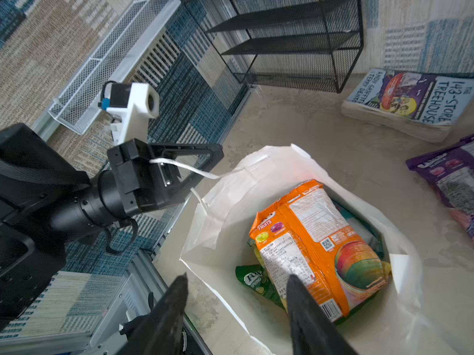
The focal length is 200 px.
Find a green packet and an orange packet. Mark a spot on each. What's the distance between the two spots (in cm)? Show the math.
Green packet: pixel (255, 281), depth ~ 32.7 cm
Orange packet: pixel (318, 243), depth ~ 23.9 cm
Difference in the image plane ~ 11.0 cm
Depth difference = 32.7 - 23.9 = 8.8 cm
Distance = sqrt(difference in the image plane**2 + depth difference**2) = sqrt(11.0**2 + 8.8**2) = 14.1 cm
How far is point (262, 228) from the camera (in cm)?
28.2
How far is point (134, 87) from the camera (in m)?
0.232
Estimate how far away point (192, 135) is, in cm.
70.8
